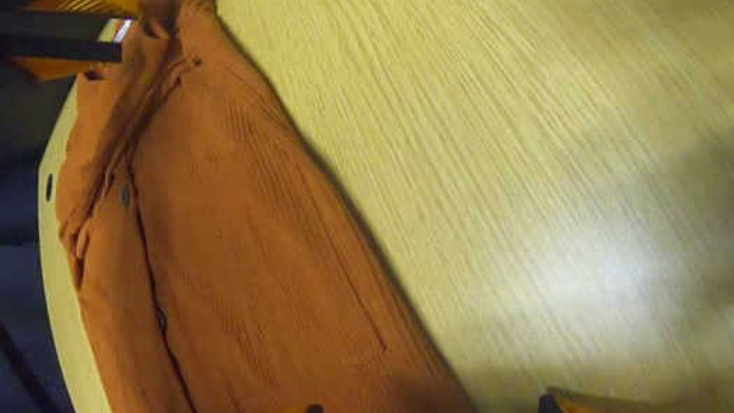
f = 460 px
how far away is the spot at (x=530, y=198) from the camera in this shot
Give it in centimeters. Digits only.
14.5

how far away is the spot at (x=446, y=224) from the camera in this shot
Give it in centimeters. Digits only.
16.6

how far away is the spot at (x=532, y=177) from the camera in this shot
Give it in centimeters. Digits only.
14.5

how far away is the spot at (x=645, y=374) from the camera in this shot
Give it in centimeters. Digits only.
11.1

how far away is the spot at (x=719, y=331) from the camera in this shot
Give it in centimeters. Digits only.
9.8

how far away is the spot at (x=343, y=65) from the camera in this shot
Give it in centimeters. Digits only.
21.5

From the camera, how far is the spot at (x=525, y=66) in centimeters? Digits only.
15.0

